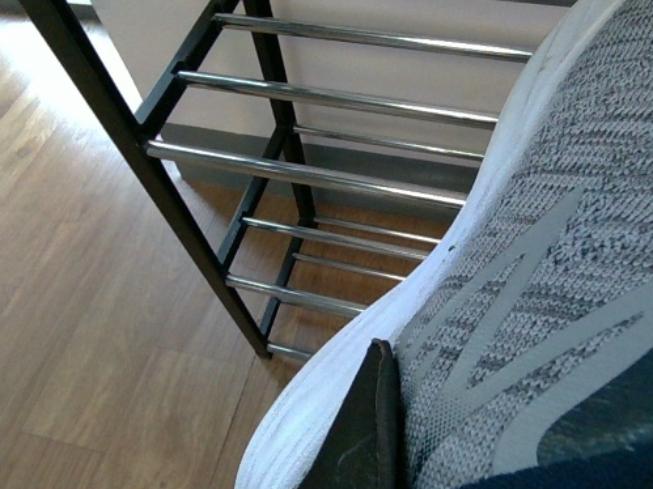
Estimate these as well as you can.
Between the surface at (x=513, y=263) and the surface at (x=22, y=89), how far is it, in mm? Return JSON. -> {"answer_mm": 1220}
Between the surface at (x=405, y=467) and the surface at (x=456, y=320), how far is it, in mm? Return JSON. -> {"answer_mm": 27}
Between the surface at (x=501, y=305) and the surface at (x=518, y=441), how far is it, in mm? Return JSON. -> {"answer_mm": 25}
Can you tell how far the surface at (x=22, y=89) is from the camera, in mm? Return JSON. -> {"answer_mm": 1073}
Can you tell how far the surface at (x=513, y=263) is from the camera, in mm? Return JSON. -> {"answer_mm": 87}
